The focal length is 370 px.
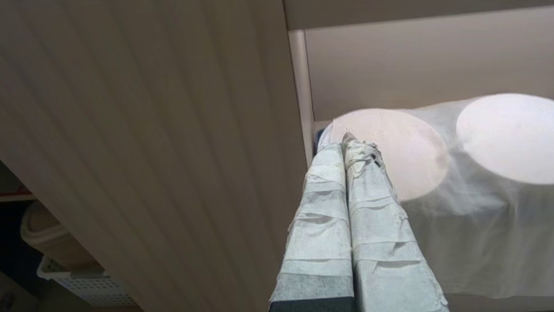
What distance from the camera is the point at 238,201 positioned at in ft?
1.780

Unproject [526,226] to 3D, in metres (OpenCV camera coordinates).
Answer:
(0.407, 0.114, 0.559)

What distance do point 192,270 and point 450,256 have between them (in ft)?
1.517

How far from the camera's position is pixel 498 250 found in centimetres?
58.9

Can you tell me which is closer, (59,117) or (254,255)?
(59,117)

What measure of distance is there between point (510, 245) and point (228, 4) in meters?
0.576

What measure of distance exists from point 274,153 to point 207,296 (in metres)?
0.431

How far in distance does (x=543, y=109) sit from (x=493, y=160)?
0.561ft

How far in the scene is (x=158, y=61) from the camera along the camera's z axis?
39.5 cm

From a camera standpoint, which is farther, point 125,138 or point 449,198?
point 449,198

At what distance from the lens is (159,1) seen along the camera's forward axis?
35.1cm

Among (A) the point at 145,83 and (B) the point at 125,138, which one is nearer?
(A) the point at 145,83

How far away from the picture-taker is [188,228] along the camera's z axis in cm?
59.6

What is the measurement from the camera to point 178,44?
0.380 metres

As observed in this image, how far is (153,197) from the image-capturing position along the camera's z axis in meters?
0.549

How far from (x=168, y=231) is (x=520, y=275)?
636 millimetres

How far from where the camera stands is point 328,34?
711 millimetres

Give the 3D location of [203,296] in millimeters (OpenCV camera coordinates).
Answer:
(-149, 287, 758)

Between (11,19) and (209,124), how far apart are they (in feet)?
0.673

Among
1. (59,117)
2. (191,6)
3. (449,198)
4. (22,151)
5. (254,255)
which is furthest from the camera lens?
(254,255)

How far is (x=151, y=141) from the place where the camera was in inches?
18.59

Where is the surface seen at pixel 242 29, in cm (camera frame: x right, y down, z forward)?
(-3.3, -12.0, 36.3)

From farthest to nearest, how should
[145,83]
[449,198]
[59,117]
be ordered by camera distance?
[449,198] → [59,117] → [145,83]
